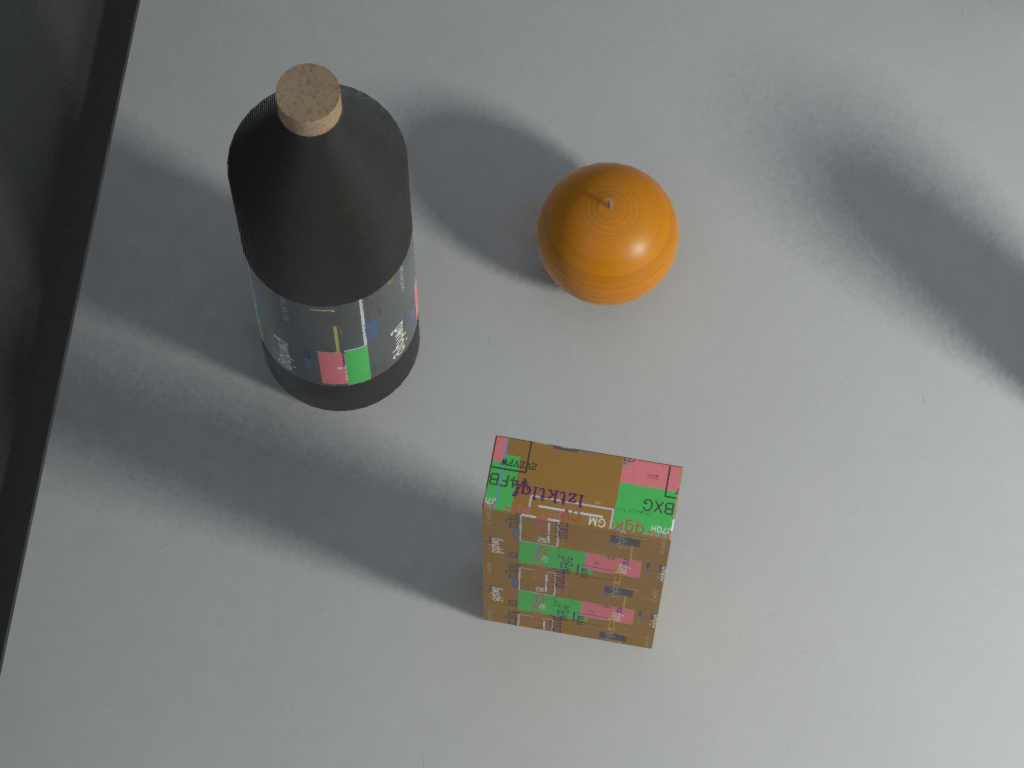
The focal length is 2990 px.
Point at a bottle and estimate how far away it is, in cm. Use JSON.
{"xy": [327, 239], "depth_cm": 143.6}
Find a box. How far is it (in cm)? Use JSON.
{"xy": [576, 540], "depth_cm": 145.3}
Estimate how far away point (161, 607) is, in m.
1.62
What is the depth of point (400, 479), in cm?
164.2
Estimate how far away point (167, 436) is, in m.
1.65
